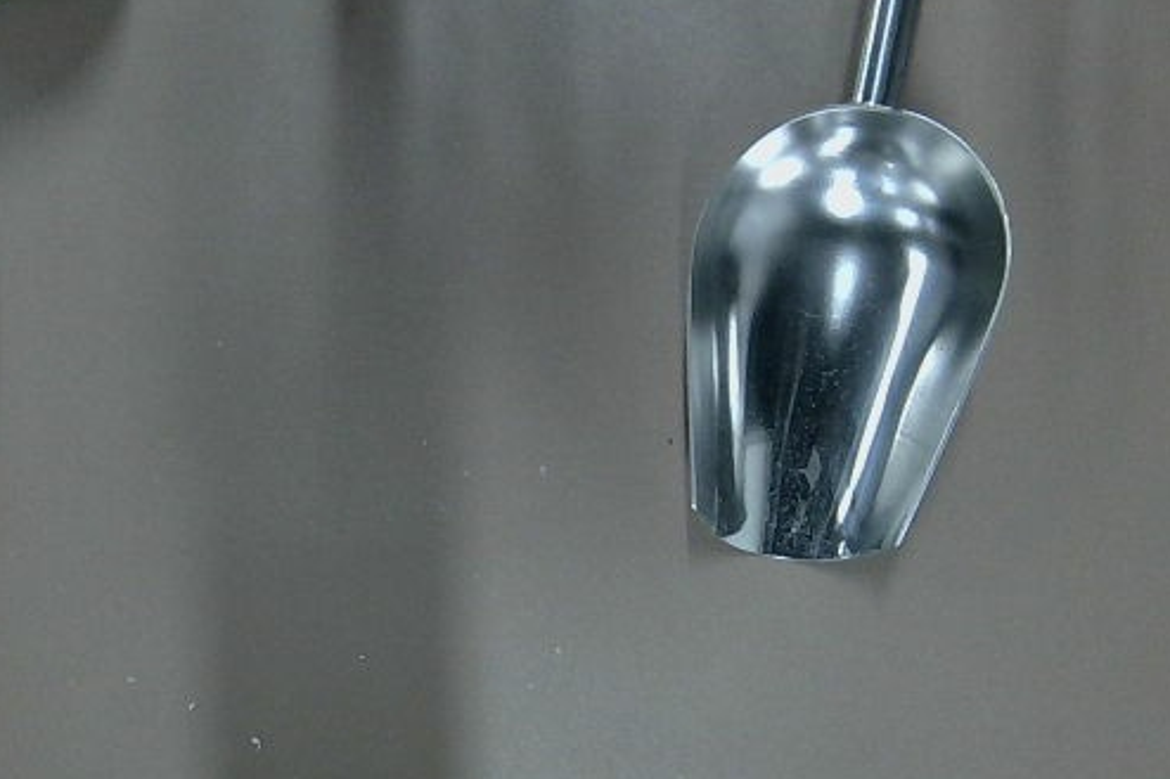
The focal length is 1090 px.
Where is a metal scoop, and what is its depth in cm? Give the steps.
Position in the image: (851, 237)
Edge pixels: (725, 180), (1003, 280)
Apparent size = sqrt((1003 - 725)**2 + (280 - 180)**2) = 295 px
Physical size ~ 9.0 cm
Depth = focal length * physical size / apparent size = 1090 * 9.0 / 295 = 33.3 cm
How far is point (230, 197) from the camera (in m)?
0.394
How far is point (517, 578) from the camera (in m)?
0.385
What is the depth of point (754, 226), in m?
0.347
